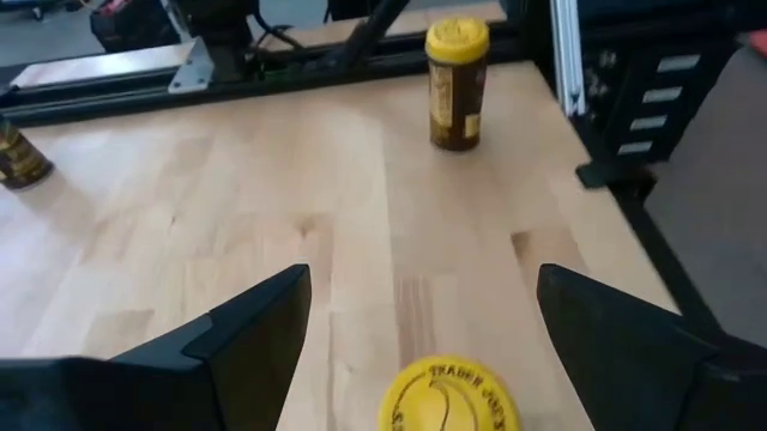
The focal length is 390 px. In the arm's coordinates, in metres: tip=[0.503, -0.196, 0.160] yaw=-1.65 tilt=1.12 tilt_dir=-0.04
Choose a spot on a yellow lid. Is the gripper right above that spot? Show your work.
Yellow lid: pixel (450, 395)
Where the gripper would land: (425, 360)
Error right in the image ≈ 0.007 m
Error up in the image ≈ -0.013 m
Image right, in the arm's axes = (cos(yaw), sin(yaw)) = (cos(-1.65), sin(-1.65)) = (-0.079, -0.997)
Image up, in the arm's axes = (-sin(yaw), cos(yaw)) = (0.997, -0.079)
Move = error right × image right + error up × image up = 0.007 × (-0.079, -0.997) + (-0.013) × (0.997, -0.079) = (-0.014, -0.006) m
Goal = tip + move = (0.503, -0.196) + (-0.014, -0.006) = (0.489, -0.202) m
Length of the move = √((-0.014)² + (-0.006)²) = 0.015 m
Lined up (within 0.02 m)? 0.015 < 0.02, so yes
